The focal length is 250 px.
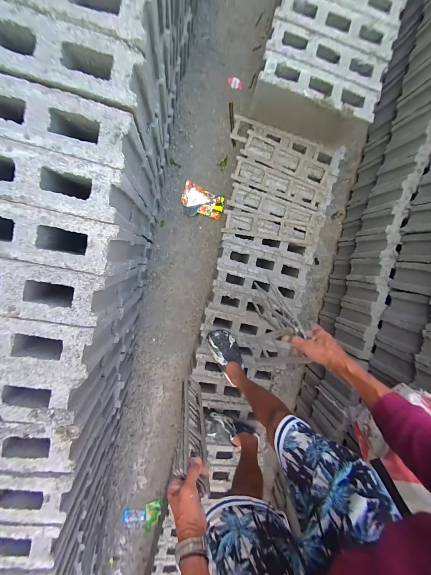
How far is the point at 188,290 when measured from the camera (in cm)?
128.7

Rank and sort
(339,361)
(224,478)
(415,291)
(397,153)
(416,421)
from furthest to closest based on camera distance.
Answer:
(224,478)
(397,153)
(415,291)
(339,361)
(416,421)

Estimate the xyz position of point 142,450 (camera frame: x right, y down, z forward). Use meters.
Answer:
(-0.400, 0.892, 1.351)

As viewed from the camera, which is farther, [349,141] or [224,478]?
[349,141]

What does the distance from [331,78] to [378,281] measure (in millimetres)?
716

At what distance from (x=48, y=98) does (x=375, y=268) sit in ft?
3.56

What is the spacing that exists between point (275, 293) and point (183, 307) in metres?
0.49

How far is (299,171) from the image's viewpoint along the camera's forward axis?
102.2 centimetres

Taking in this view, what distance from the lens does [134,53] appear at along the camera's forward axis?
1.365ft

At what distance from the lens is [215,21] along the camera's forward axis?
119.1 centimetres

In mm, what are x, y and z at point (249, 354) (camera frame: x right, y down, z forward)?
(151, 298, 1103)

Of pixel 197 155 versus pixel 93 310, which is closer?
pixel 93 310

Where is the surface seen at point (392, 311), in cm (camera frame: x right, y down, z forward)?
(65.1, 8.6, 90.4)

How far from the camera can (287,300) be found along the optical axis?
1091 millimetres

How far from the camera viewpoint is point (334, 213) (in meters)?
1.34

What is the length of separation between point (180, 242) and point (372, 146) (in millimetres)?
1069

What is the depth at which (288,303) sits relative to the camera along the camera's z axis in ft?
3.57

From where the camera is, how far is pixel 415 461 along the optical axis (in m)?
0.35

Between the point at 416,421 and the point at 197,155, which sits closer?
the point at 416,421

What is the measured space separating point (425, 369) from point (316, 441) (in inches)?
16.45

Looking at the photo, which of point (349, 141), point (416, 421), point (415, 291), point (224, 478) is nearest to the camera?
point (416, 421)

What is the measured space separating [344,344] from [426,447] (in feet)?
2.62

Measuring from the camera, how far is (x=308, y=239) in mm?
1063
